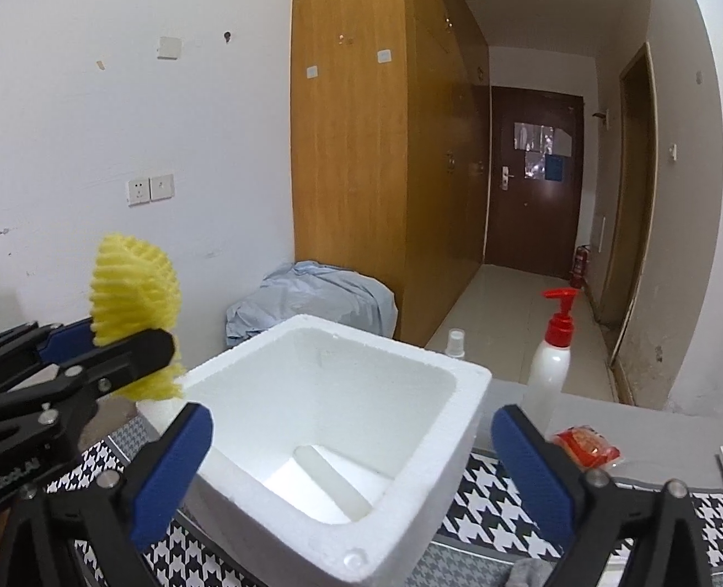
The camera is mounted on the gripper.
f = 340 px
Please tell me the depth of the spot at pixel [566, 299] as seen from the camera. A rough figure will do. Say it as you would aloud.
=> Twenty-seven centimetres
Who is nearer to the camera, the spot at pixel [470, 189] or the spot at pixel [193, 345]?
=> The spot at pixel [193, 345]
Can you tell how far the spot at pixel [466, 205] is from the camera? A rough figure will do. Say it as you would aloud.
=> Two hundred forty-six centimetres
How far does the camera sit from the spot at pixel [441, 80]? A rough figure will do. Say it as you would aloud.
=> One hundred fifty-two centimetres
